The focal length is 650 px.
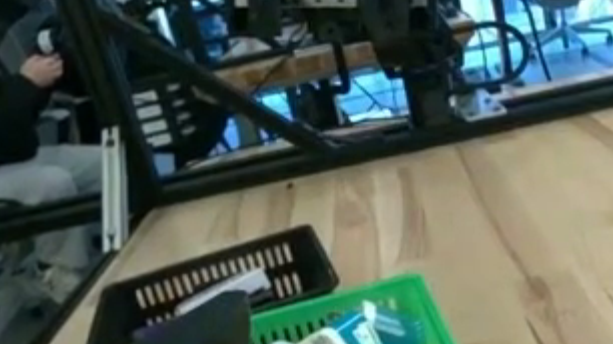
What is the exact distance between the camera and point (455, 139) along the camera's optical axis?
2.528 feet

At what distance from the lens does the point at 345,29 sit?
1.988 feet

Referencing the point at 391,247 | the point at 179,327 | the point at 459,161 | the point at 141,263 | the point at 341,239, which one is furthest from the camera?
the point at 459,161

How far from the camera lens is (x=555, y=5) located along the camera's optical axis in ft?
12.81

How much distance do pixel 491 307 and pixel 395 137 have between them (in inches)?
15.16

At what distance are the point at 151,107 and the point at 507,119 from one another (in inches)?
17.00

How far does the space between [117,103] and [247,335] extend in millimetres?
706

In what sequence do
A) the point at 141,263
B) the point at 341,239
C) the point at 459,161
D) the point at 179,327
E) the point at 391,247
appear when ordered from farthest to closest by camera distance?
the point at 459,161 → the point at 141,263 → the point at 341,239 → the point at 391,247 → the point at 179,327

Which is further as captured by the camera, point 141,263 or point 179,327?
point 141,263

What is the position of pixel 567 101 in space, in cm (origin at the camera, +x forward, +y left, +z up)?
(76.2, -31.6, 8.7)

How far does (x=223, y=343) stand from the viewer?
93mm

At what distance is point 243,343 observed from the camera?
0.10m

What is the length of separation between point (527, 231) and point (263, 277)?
0.694 feet

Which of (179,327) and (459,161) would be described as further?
(459,161)

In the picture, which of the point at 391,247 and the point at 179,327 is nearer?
the point at 179,327

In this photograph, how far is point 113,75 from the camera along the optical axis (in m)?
0.77

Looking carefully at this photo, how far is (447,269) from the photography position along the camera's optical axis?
48.0cm

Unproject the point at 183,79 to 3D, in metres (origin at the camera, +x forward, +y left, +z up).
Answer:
(0.759, 0.134, 0.103)

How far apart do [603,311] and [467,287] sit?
3.92 inches

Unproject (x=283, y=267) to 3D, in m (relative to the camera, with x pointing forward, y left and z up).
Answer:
(0.493, 0.016, -0.071)

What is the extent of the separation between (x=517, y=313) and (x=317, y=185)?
0.38 metres

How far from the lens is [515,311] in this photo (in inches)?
15.93

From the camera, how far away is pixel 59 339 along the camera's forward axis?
54.4 cm
